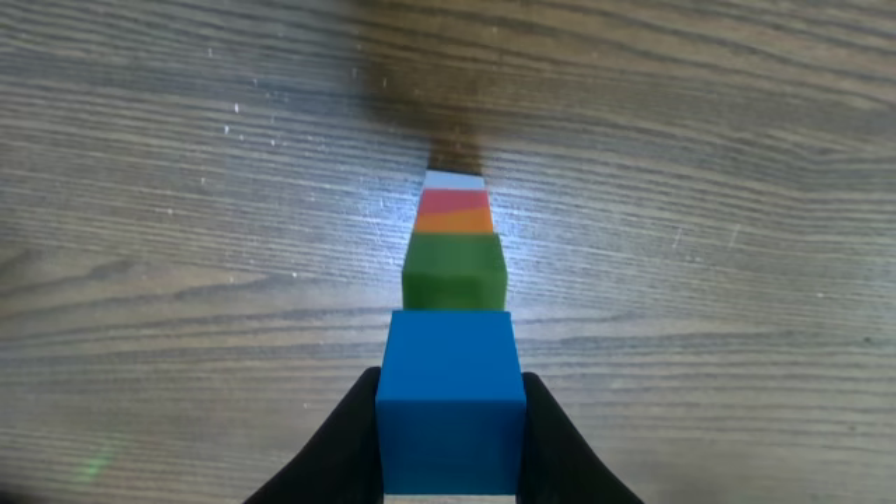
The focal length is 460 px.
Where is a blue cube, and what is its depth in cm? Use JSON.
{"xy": [451, 378], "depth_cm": 8.0}
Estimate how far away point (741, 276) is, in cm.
22.3
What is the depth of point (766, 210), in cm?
21.0
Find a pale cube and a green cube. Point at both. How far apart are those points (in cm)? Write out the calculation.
Pale cube: pixel (455, 181), depth: about 19.3 cm
Green cube: pixel (454, 269), depth: about 12.0 cm
Offset across the image: about 3.5 cm
Depth offset = 19.3 - 12.0 = 7.3 cm
Straight-line distance = sqrt(offset across the image^2 + depth offset^2) = sqrt(3.5^2 + 7.3^2) = 8.1 cm
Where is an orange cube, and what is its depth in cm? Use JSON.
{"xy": [455, 221], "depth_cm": 15.1}
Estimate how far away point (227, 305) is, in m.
0.24
